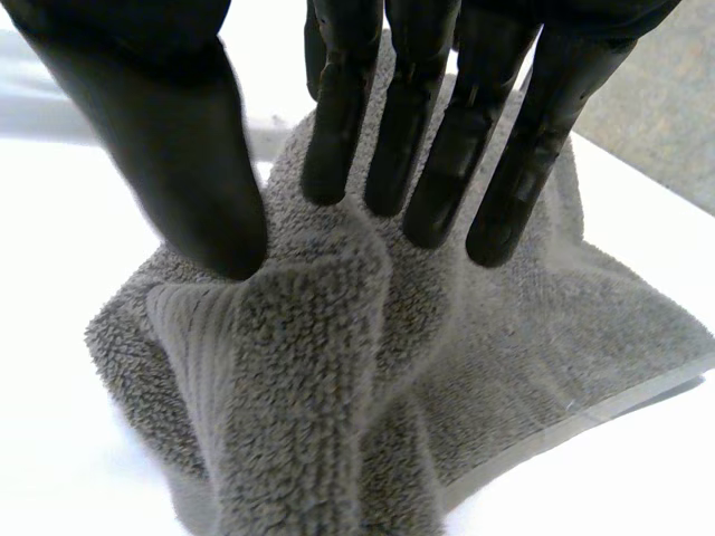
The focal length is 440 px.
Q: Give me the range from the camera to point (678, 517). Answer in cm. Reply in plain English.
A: That's 19.3 cm.
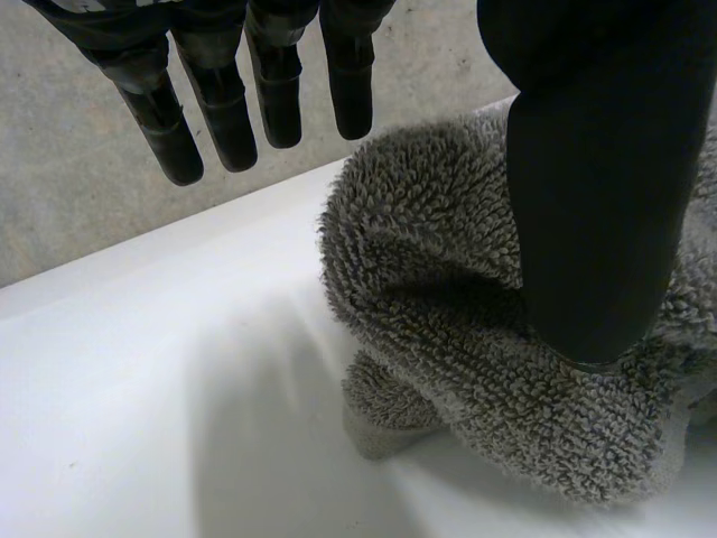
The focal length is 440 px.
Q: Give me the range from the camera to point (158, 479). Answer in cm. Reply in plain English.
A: That's 18.9 cm.
